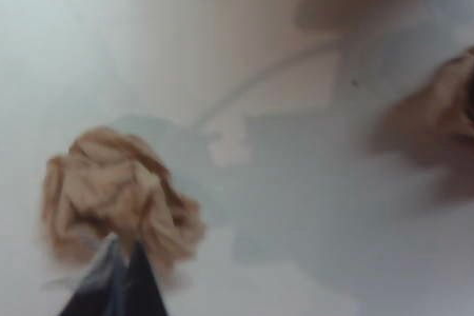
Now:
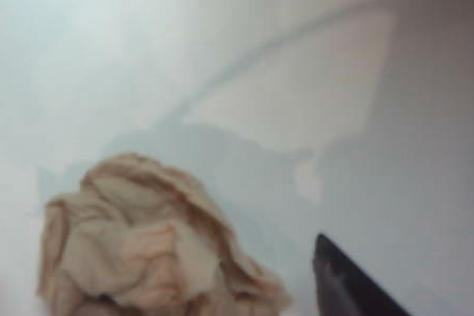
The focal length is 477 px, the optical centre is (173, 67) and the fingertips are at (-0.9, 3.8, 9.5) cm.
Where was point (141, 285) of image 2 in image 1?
[113, 203]
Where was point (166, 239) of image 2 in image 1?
[129, 172]
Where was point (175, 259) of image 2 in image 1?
[135, 183]
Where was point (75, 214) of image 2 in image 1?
[67, 166]
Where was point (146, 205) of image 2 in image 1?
[114, 159]
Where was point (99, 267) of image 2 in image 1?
[87, 191]
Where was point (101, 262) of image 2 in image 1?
[88, 189]
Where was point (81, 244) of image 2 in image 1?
[74, 180]
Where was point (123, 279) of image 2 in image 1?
[102, 197]
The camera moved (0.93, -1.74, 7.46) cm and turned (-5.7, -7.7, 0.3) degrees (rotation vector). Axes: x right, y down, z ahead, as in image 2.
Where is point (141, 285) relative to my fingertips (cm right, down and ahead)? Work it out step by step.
Match in image 1: (113, 203)
Lens distortion: small
Without the rotation = (113, 203) rotated by (5.7, 7.7, -0.3) degrees = (179, 152)
Parallax in y = 152 - 285 = -133 px
Pixels from centre = 152 - 67 = 85 px
Depth = (focal length * move down - pixels from centre * move ahead) / parallax = (477 * (-1.74) - 85 * 7.46) / (-133) = (-829.98 - 634.1) / (-133) = -1464.08 / (-133) = 11.0 cm
Right of the camera = (x - centre x) * depth / focal length = (141 - 173) * 11.0 / 477 = -0.7 cm
Down from the camera = (y - centre y) * depth / focal length = (285 - 67) * 11.0 / 477 = 5.0 cm
From the fingertips = (right, down, depth) - fingertips = (-0.7, 5.0, 11.0) - (-0.9, 3.8, 9.5) = (0.2, 1.2, 1.5) cm
Between the fingers? maybe
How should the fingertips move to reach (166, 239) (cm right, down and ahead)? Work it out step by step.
Match in image 1: (129, 172)
Lens distortion: small
Without the rotation = (129, 172) rotated by (5.7, 7.7, -0.3) degrees = (194, 123)
Parallax in y = 123 - 239 = -116 px
Pixels from centre = 123 - 67 = 56 px
Depth = (focal length * move down - pixels from centre * move ahead) / parallax = (477 * (-1.74) - 56 * 7.46) / (-116) = (-829.98 - 417.76) / (-116) = -1247.74 / (-116) = 10.8 cm
Right of the camera = (x - centre x) * depth / focal length = (166 - 173) * 10.8 / 477 = -0.2 cm
Down from the camera = (y - centre y) * depth / focal length = (239 - 67) * 10.8 / 477 = 3.9 cm
From the fingertips = (right, down, depth) - fingertips = (-0.2, 3.9, 10.8) - (-0.9, 3.8, 9.5) = (0.7, 0.1, 1.3) cm
Between the fingers? maybe
